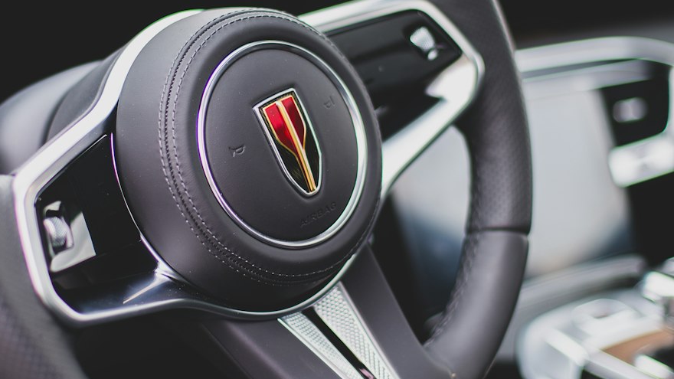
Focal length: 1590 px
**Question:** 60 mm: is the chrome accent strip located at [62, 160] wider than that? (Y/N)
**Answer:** Y

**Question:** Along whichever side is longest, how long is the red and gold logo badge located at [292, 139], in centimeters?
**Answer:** roughly 5.9 cm

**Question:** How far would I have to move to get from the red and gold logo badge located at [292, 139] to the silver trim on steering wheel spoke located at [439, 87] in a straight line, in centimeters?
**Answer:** roughly 18.0 cm

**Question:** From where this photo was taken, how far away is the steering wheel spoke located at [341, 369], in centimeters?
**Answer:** roughly 90.8 cm

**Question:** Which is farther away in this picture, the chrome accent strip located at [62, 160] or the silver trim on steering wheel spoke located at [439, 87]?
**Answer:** the silver trim on steering wheel spoke

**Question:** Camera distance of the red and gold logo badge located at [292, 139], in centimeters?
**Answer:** roughly 87.5 cm

